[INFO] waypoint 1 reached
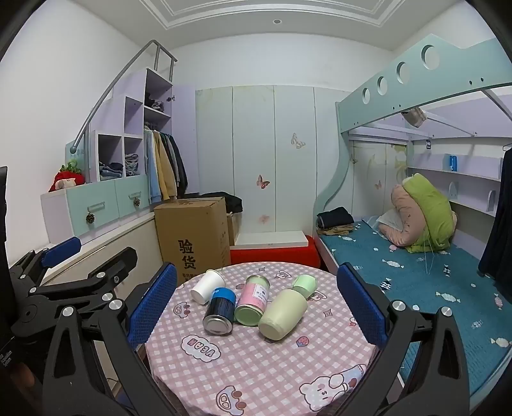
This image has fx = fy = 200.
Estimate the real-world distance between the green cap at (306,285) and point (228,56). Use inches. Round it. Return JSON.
{"value_in": 84}
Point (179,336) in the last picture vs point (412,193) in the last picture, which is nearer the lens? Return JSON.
{"value": "point (179,336) in the last picture"}
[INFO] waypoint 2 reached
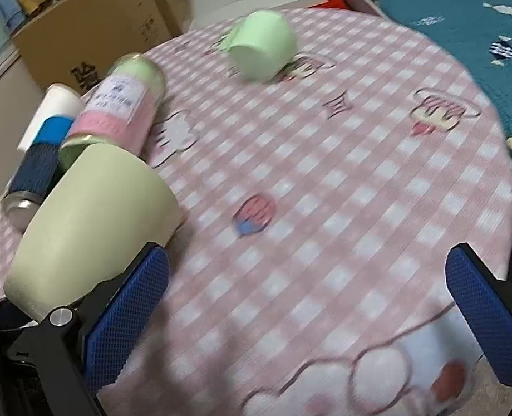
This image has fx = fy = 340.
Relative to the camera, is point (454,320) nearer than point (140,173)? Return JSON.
{"value": true}
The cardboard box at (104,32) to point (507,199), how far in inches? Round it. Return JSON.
{"value_in": 43}
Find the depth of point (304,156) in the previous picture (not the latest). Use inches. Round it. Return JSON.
{"value_in": 70}
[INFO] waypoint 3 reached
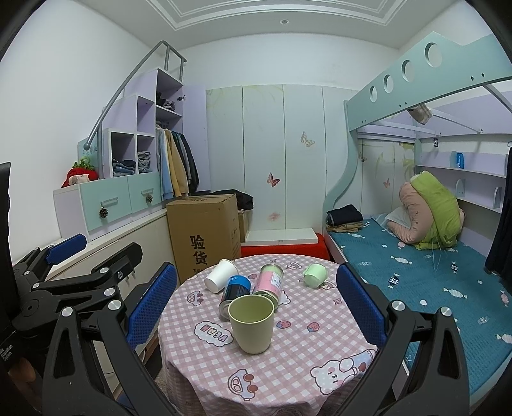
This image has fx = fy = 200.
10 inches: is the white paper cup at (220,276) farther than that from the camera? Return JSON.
{"value": true}
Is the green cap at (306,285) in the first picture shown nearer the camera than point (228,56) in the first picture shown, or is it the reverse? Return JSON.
{"value": "green cap at (306,285) in the first picture shown"}
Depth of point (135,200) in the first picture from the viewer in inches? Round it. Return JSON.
{"value_in": 45}
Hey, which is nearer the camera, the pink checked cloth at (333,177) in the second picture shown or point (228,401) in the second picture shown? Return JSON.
{"value": "point (228,401) in the second picture shown"}
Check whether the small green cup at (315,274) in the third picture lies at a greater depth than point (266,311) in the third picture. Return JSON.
{"value": true}
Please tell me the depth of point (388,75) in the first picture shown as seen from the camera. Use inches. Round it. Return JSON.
{"value_in": 29}
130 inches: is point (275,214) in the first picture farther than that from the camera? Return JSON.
{"value": false}
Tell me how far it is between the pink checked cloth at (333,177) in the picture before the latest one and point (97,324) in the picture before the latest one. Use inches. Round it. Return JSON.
{"value_in": 7}
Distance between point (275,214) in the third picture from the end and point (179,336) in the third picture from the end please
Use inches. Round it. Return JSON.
{"value_in": 64}
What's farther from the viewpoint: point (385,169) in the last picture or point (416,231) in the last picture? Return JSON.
{"value": "point (385,169) in the last picture"}
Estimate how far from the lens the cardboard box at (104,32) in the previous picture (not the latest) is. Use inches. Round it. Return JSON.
{"value_in": 35}
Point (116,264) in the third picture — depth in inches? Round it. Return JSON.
{"value_in": 4}
